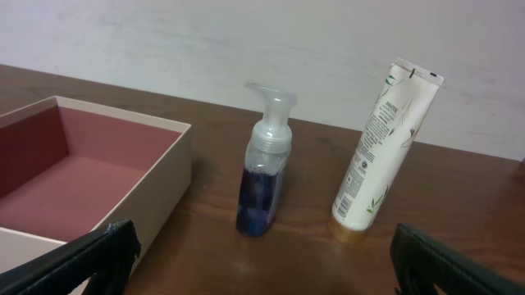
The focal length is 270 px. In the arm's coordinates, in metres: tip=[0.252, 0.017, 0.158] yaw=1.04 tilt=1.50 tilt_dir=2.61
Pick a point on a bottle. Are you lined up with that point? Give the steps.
Bottle: pixel (268, 148)
Going straight down, the gripper lands: below the picture
Gap right in the picture: about 0.012 m
Gap up in the picture: about 0.158 m
Picture right, in the arm's axes = (cos(yaw), sin(yaw)) = (cos(1.04), sin(1.04)) = (0.506, 0.862)
Picture up, in the arm's axes = (-sin(yaw), cos(yaw)) = (-0.862, 0.506)
Move = gap right * picture right + gap up * picture up = 0.012 * (0.506, 0.862) + 0.158 * (-0.862, 0.506) = (-0.130, 0.090) m
New position = tip + move = (0.252, 0.017) + (-0.130, 0.090) = (0.122, 0.107) m
Distance to move = sqrt((-0.130)^2 + 0.090^2) = 0.158 m
Lined up (within 0.02 m)? 0.158 >= 0.02, so no
